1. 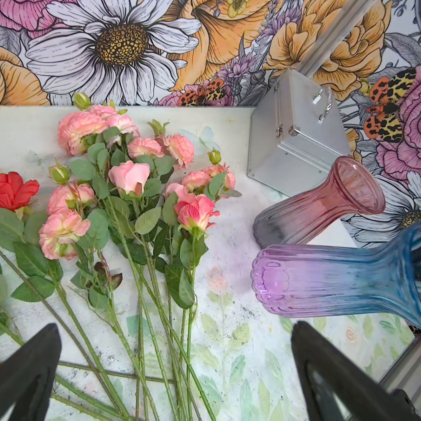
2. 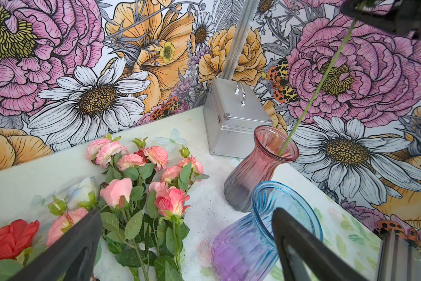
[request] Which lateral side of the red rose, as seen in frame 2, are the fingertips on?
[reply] Right
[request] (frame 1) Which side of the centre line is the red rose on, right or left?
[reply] Left
